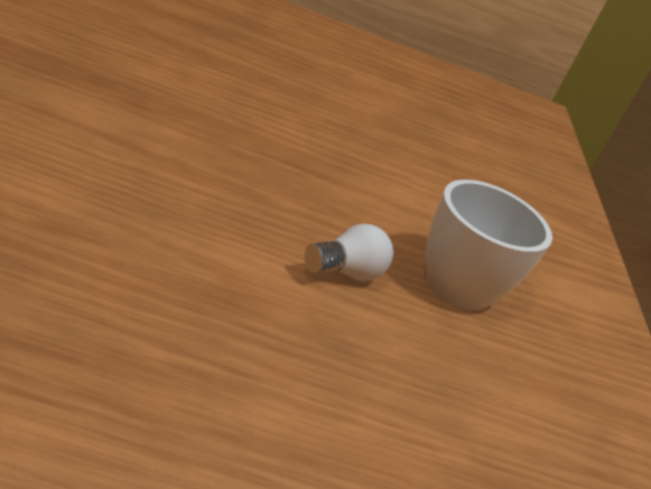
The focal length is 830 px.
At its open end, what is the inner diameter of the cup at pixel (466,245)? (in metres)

0.060

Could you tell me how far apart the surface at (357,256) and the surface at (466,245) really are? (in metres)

0.061

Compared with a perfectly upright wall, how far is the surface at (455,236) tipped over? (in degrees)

3

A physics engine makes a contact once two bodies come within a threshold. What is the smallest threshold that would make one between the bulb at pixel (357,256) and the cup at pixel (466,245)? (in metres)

0.024

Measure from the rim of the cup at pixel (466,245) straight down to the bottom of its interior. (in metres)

0.053

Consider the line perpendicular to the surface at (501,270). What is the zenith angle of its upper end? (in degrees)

84

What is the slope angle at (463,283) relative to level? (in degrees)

74

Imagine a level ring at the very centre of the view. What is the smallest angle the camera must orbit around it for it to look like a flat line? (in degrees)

33

